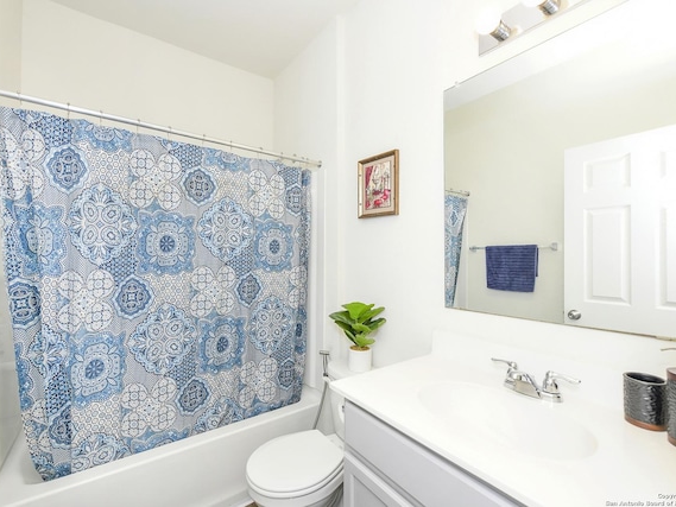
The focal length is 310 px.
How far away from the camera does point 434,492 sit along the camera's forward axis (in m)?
0.68

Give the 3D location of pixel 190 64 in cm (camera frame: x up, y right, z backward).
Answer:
(134, -105, -214)

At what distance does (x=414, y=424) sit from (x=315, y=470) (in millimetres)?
654

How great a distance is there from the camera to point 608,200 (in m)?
0.90

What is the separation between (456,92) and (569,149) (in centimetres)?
48

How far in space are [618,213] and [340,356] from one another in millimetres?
1376

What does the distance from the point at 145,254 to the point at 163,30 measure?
60.9 inches

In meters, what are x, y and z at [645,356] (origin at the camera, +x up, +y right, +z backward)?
(-0.27, 0.79, -0.82)

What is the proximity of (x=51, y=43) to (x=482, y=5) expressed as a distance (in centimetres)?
223

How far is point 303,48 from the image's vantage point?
2.10m

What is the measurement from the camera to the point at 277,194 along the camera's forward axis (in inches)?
70.2

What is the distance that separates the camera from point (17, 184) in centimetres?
110

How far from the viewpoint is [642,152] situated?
2.76 ft

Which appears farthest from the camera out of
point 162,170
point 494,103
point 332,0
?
point 332,0

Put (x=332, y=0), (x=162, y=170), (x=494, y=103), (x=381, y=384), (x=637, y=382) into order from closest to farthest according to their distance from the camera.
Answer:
(x=637, y=382) → (x=381, y=384) → (x=494, y=103) → (x=162, y=170) → (x=332, y=0)

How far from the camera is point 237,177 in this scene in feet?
5.34

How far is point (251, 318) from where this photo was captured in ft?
5.56

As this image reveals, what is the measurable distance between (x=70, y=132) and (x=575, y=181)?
72.3 inches

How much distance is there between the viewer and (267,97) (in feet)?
8.23

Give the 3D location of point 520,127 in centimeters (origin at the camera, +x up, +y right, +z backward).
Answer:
(44, 64, -111)

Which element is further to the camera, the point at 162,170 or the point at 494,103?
the point at 162,170

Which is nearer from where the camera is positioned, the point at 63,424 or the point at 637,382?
the point at 637,382

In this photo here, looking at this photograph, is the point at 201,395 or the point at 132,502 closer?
the point at 132,502
